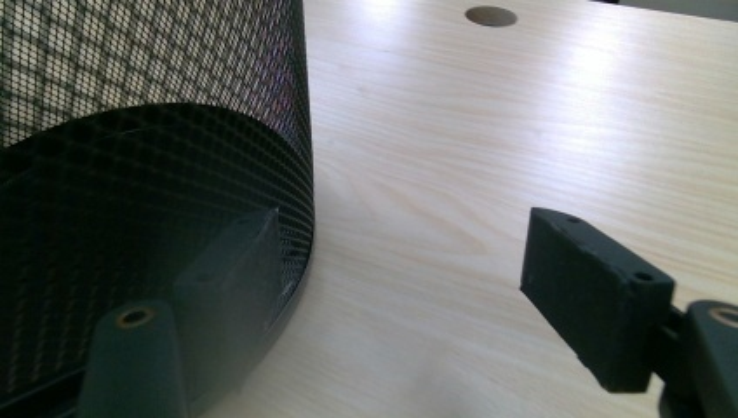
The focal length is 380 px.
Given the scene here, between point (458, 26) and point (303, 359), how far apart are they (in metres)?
0.320

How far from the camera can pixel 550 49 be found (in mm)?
319

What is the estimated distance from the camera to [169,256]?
8.9cm

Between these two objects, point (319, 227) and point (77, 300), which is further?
point (319, 227)

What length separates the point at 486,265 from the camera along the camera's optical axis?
7.02 inches

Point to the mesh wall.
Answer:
(159, 175)

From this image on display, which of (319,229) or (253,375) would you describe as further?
(319,229)

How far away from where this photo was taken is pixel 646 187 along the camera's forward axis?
0.213m

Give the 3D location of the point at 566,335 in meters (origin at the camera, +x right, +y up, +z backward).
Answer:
(0.045, -0.029, -0.086)

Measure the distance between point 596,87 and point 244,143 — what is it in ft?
0.920

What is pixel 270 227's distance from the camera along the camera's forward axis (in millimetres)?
91

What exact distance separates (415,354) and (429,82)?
20.4cm

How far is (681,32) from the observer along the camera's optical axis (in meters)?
0.342

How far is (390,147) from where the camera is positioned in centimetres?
23.4

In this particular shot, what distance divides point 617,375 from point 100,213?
0.107m

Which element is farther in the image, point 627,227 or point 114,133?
point 627,227

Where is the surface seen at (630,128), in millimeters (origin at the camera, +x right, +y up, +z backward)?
(174, 53, -248)

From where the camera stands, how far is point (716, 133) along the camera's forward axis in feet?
0.805
